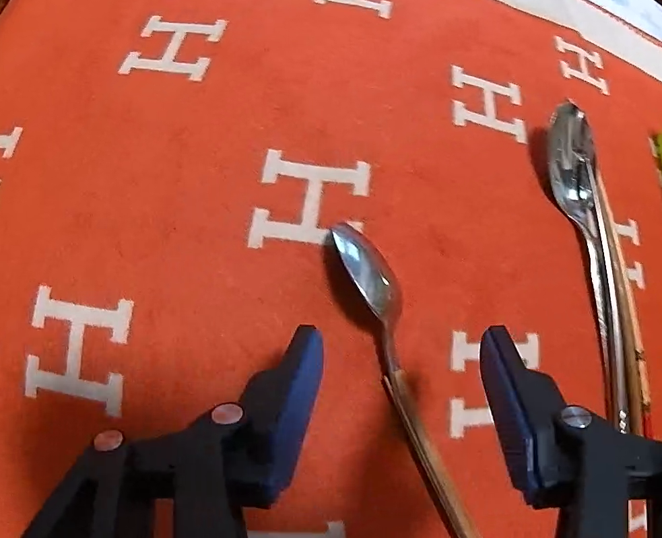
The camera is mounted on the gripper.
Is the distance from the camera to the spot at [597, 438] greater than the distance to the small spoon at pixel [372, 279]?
nope
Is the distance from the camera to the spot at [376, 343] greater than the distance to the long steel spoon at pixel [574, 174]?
nope
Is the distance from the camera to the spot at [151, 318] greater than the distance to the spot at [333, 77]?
nope
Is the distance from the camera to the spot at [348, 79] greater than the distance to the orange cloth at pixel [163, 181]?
yep
